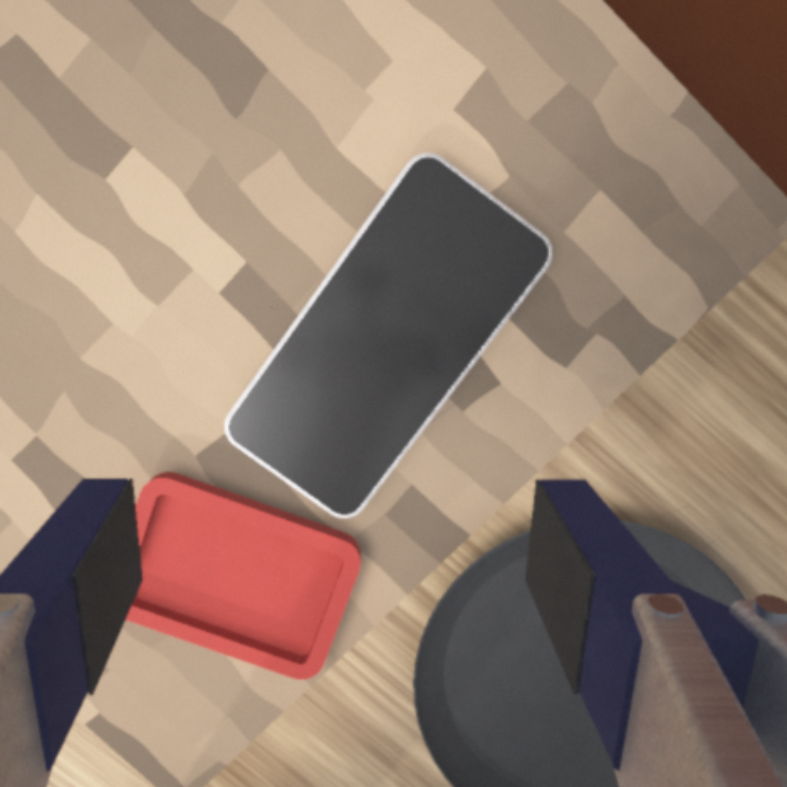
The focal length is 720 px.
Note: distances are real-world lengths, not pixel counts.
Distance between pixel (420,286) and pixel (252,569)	6.2 inches
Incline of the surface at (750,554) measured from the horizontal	0°
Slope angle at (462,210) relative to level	0°
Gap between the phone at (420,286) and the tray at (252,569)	0.3 inches
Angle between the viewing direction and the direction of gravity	9°
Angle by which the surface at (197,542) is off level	0°
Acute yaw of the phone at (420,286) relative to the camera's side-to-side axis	53°
